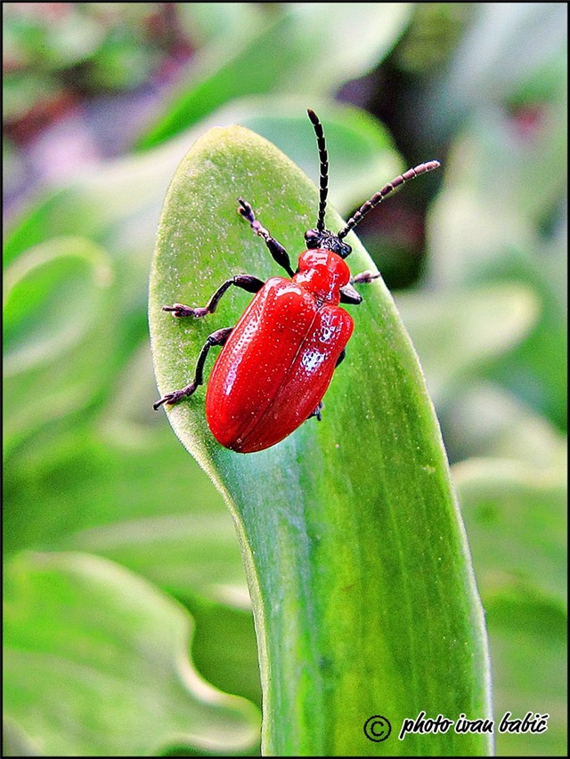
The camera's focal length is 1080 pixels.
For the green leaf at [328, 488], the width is 0.3 inches.
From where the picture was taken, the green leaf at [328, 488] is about 1.4 inches away.
